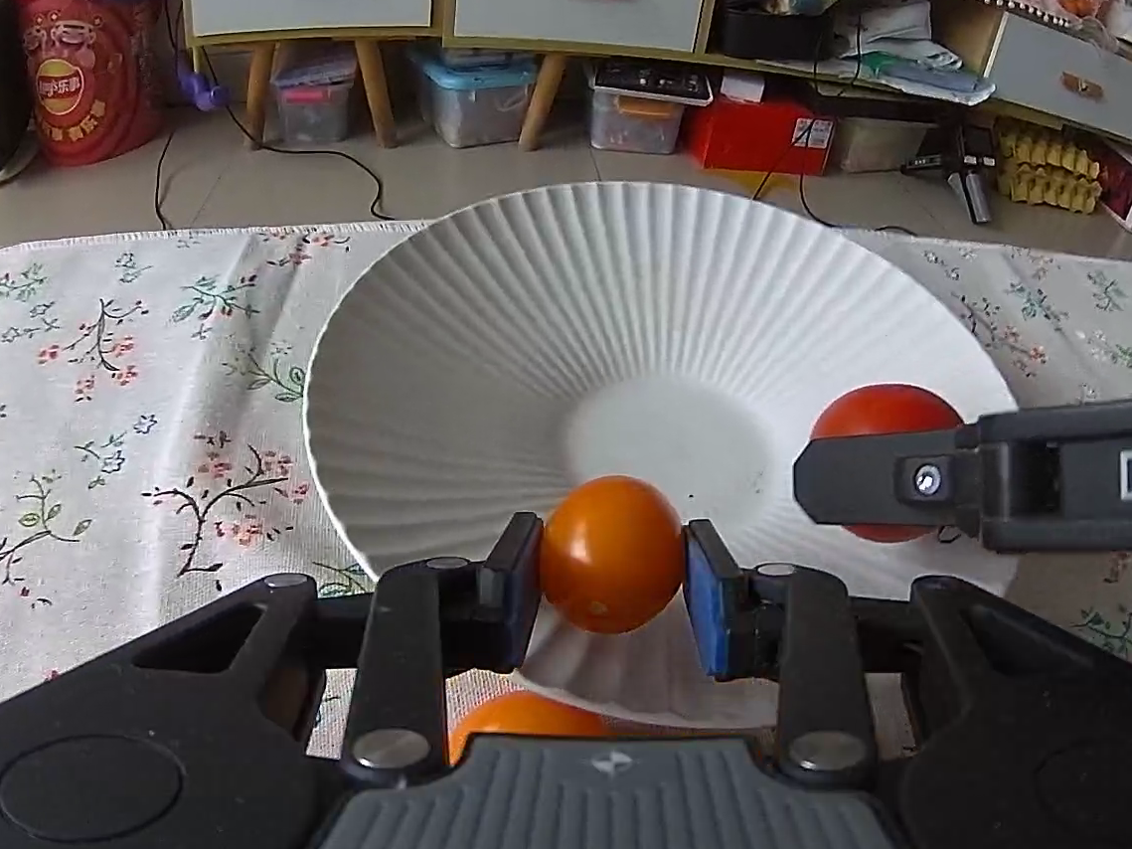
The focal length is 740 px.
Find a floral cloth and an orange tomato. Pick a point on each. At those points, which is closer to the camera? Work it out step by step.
Floral cloth: at (73, 456), depth ≈ 20.0 cm
Orange tomato: at (613, 542), depth ≈ 13.6 cm
Compare the depths: 13.6 < 20.0
Answer: orange tomato
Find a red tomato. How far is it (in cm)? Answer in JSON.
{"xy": [917, 412], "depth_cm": 15.8}
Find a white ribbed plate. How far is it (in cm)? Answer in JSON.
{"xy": [536, 344], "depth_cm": 24.7}
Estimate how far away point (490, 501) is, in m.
0.194
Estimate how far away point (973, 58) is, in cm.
113.6
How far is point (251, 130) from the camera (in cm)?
104.2
